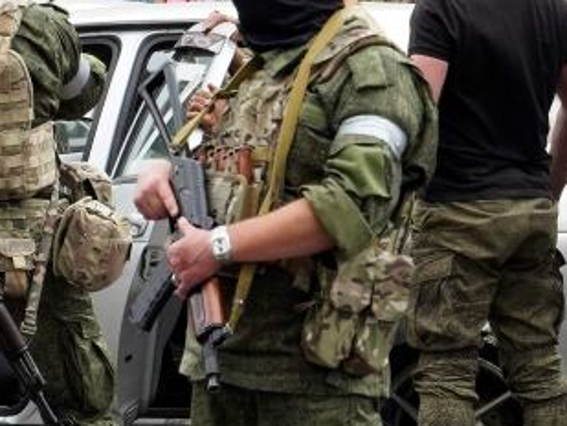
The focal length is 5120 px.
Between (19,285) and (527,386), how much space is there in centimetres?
223

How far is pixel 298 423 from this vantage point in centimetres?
1006

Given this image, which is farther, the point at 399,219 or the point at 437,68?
the point at 437,68

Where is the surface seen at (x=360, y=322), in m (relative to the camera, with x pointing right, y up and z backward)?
(0.15, -0.21, -9.96)

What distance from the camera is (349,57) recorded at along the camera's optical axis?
33.0ft

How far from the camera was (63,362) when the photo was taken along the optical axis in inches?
521

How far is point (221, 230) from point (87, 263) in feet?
9.53

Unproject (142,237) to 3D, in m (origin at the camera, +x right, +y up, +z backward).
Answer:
(-0.42, -0.07, -15.10)

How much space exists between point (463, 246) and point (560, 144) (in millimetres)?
629

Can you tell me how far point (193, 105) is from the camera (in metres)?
10.8

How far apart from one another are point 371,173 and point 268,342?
51cm

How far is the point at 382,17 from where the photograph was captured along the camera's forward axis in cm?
1605

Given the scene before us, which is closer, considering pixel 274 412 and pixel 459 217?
pixel 274 412

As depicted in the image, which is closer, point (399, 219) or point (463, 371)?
point (399, 219)

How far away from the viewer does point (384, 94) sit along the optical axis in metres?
9.97

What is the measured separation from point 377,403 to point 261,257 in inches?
20.1

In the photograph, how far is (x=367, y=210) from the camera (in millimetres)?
9893

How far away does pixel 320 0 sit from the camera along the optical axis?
1028cm

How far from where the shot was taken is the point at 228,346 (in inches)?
402

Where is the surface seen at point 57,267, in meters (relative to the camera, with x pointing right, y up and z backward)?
(-0.57, -0.14, -12.93)

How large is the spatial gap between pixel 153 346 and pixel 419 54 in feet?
3.99
